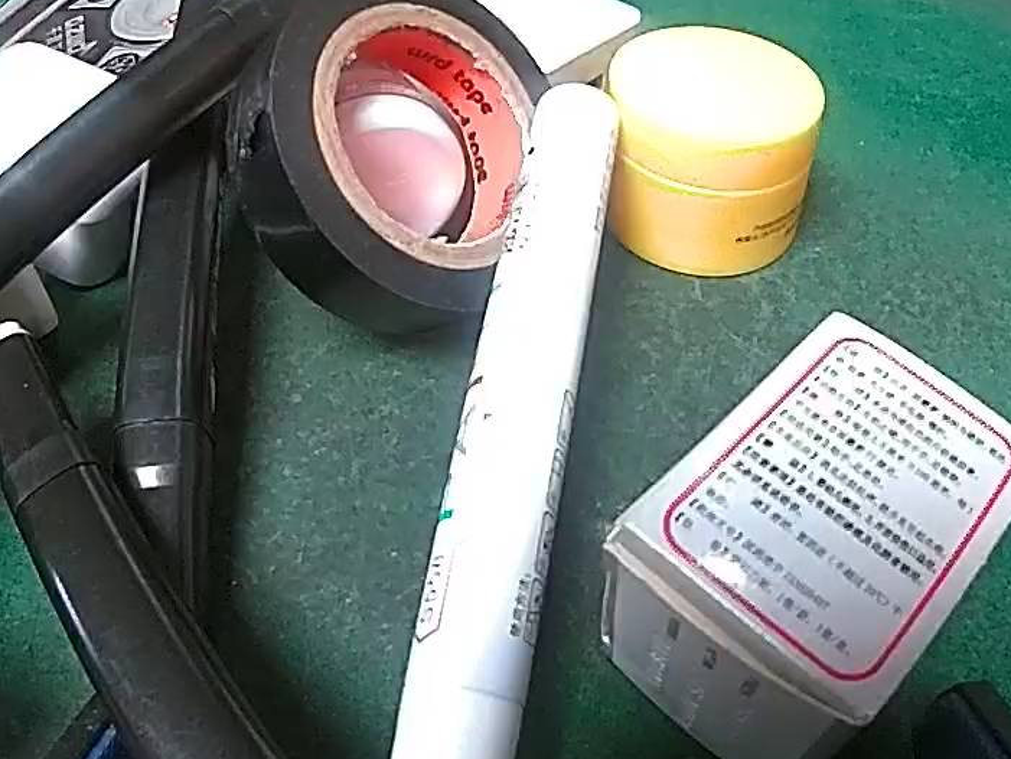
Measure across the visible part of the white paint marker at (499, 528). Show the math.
Actual size ≈ 1.4 cm
Endpoints: (439, 517), (553, 538)
Size in the image = √((553 - 439)² + (538 - 517)²) = 116 px
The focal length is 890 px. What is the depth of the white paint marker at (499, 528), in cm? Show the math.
Distance = focal length × actual size / size in the image = 890 × 1.4 / 116 = 10.7 cm
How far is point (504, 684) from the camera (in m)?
0.10
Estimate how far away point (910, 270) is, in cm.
16.7
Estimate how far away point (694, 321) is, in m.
0.16
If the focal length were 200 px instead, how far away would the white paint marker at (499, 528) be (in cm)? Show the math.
Distance = focal length × actual size / size in the image = 200 × 1.4 / 116 = 2.4 cm
